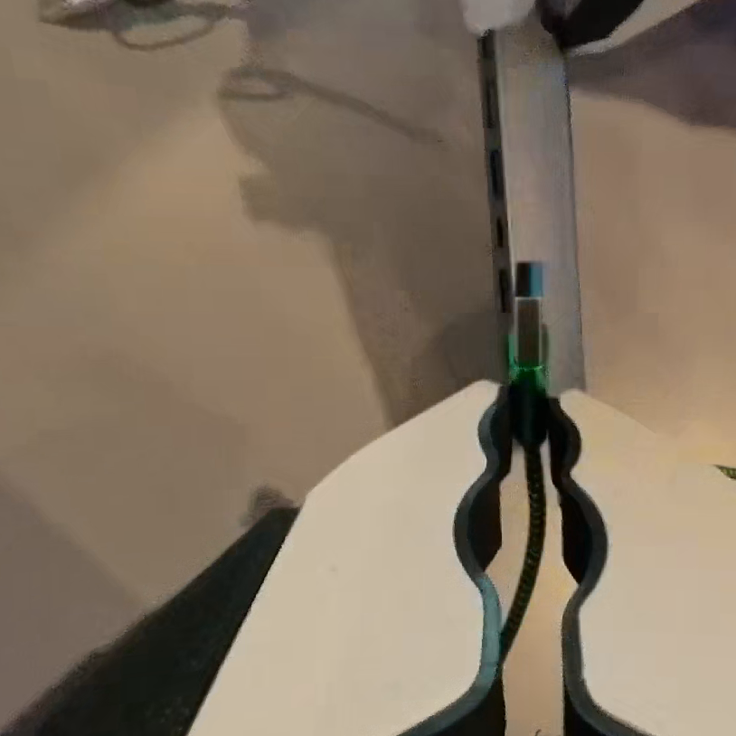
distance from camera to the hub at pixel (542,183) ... 0.21 m
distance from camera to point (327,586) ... 0.08 m
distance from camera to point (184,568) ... 0.22 m
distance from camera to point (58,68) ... 0.27 m
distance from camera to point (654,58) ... 0.29 m
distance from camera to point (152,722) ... 0.07 m
